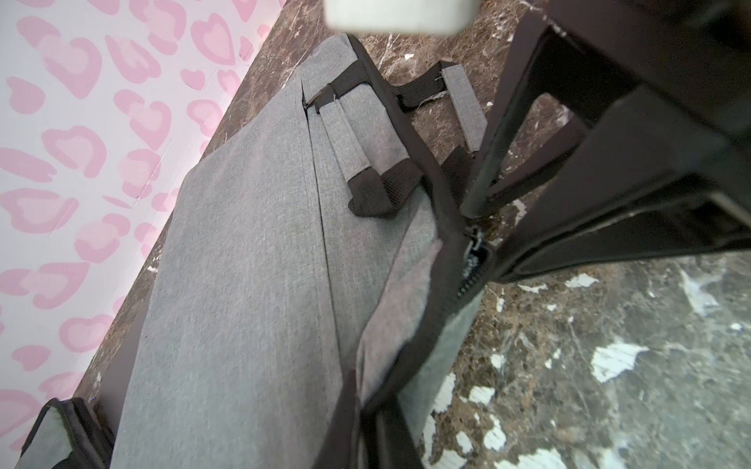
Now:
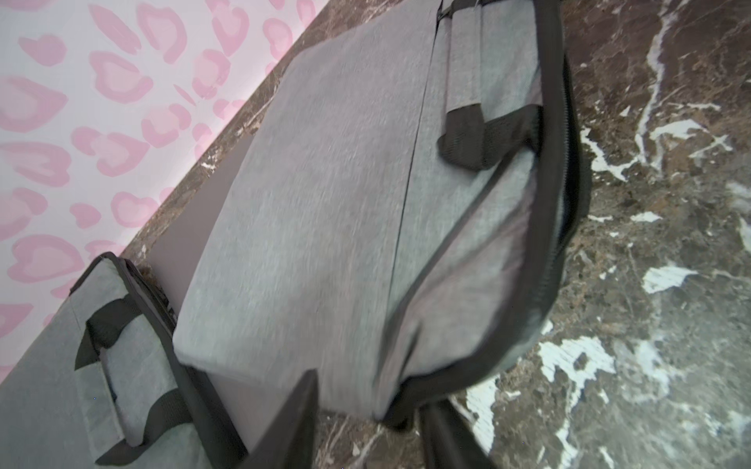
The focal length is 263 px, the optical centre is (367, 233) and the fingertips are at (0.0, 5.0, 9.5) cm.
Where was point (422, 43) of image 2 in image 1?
[297, 128]
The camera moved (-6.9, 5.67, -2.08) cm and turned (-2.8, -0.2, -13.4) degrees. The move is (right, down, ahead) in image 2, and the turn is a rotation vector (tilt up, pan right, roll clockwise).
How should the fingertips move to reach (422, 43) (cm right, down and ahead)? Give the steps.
Same point in image 1: (297, 128)
Lens distortion: small
Without the rotation = (297, 128) rotated by (2.8, 0.2, 13.4) degrees = (325, 99)
Disparity in x = 325 − 422 = -97 px
Pixels from centre = 325 − 367 = -42 px
Depth = (focal length × move right − pixels from centre × move ahead) / disparity = (263 × (-6.9) − (-42) × (-2.08)) / (-97) = (-1814.7 − 87.36) / (-97) = -1902.06 / (-97) = 19.6 cm
Right of the camera ≈ 4.1 cm
Down from the camera ≈ -13.2 cm
From the fingertips = (right, down, depth) − fingertips = (4.1, -13.2, 19.6) − (0.0, 5.0, 9.5) = (4.1, -18.2, 10.1) cm
If I closed now, would that point be between the fingertips? no
